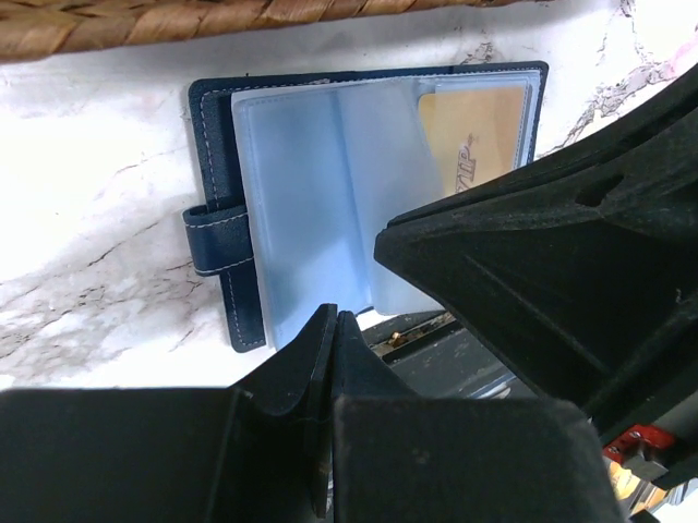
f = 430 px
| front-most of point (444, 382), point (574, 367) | point (574, 367) |
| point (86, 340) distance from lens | 14.8 centimeters |
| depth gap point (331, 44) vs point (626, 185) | 6.8 centimeters |
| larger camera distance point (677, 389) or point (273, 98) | point (273, 98) |
